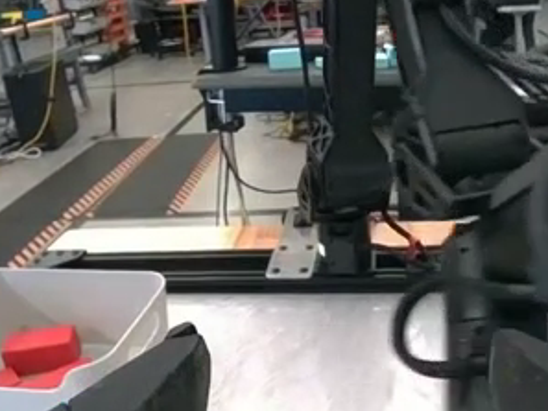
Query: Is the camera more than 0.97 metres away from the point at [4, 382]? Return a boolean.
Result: False
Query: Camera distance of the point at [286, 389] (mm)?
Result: 503 millimetres.
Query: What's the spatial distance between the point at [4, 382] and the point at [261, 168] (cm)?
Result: 286.9 centimetres.
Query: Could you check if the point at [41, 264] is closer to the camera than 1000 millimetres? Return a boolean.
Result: True
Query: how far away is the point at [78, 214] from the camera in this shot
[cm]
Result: 334.4 centimetres.
